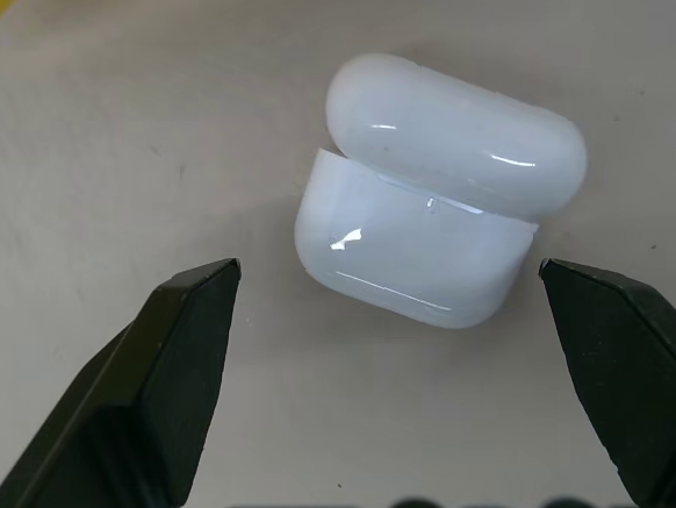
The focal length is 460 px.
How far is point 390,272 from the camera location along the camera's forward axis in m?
0.095

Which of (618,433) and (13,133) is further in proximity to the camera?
(13,133)

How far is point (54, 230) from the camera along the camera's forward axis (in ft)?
0.409

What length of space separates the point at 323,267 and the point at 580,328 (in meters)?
0.052

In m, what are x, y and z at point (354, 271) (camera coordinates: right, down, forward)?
(0.004, 0.004, 0.097)

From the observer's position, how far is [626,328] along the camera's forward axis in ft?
0.240

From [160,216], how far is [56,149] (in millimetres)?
33

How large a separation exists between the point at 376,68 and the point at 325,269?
4.1 centimetres

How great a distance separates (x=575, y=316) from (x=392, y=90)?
0.055 m

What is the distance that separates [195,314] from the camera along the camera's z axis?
76 millimetres

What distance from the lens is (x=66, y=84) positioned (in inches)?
4.56

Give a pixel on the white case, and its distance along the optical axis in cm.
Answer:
[434,194], 9.1 cm

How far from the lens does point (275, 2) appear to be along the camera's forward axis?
0.106 meters

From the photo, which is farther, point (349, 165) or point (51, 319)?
point (51, 319)

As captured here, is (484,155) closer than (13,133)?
Yes

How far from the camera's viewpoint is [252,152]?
113 mm

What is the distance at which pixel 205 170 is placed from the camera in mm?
116

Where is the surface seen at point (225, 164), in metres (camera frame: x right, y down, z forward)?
(-0.028, -0.022, 0.115)
